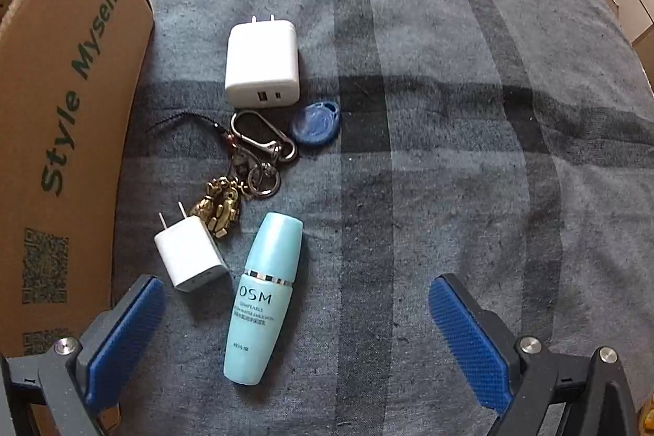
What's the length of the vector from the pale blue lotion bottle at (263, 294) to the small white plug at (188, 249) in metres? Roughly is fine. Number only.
0.04
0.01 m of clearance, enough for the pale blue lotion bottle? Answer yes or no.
no
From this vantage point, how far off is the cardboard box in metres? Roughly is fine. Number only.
0.10
